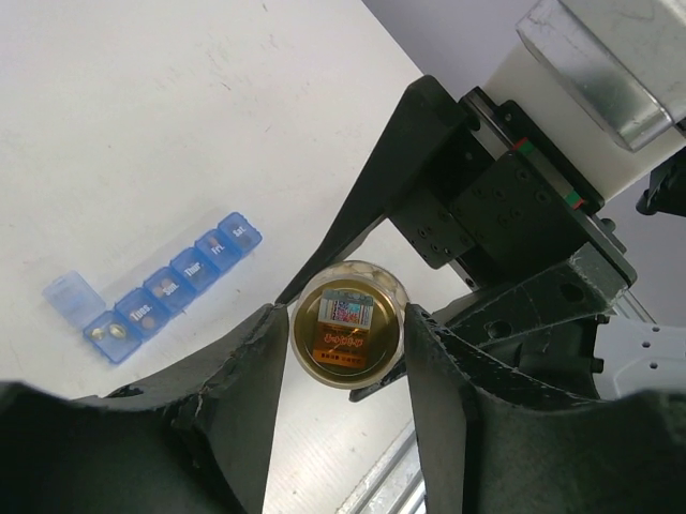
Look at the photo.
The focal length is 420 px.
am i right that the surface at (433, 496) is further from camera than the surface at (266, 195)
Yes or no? no
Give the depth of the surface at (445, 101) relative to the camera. 14.2 centimetres
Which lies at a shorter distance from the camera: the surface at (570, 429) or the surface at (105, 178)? the surface at (570, 429)
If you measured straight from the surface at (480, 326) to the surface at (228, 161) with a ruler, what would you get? 35.9 centimetres
